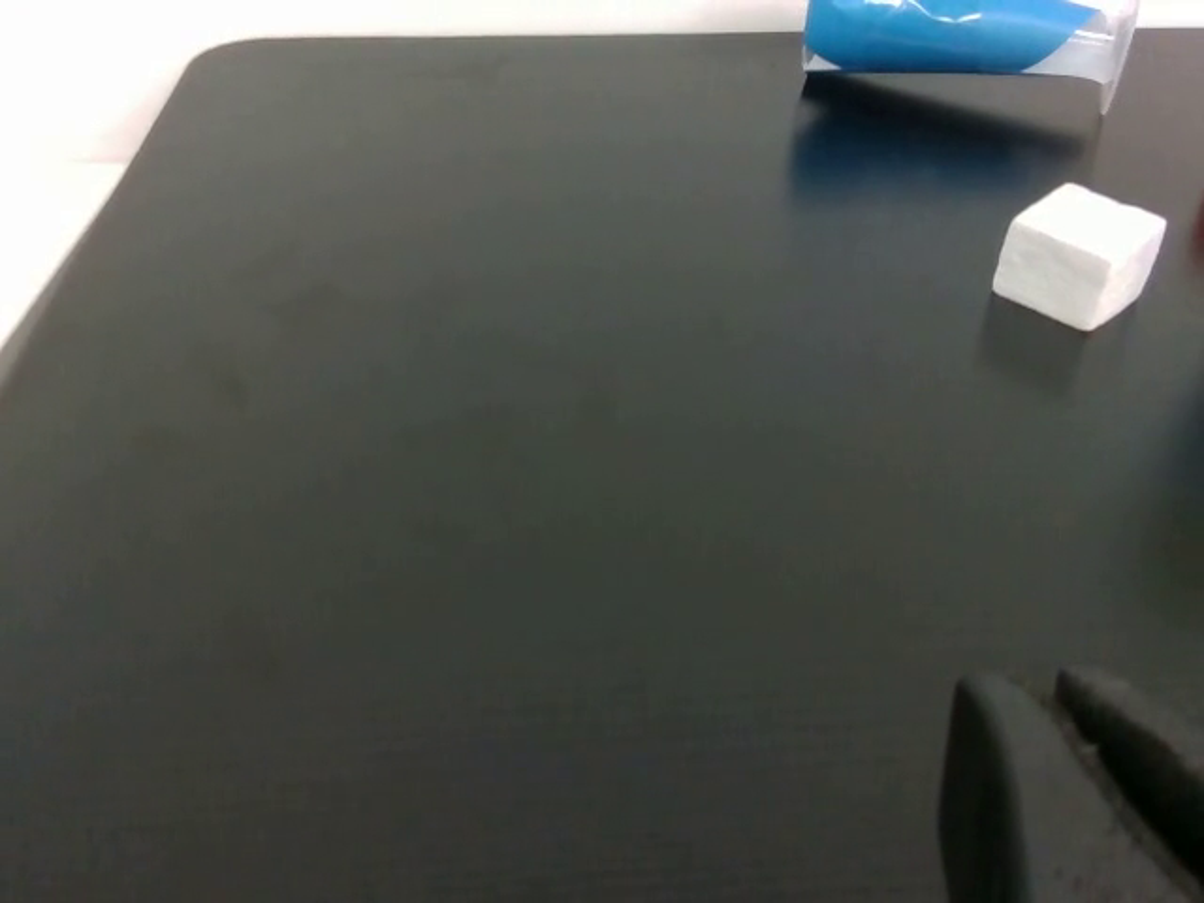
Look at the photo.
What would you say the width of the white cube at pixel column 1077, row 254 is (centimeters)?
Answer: 4.7
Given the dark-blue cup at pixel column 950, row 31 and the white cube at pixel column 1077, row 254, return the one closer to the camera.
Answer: white cube
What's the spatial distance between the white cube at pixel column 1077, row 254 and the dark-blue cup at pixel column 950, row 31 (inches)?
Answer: 7.2
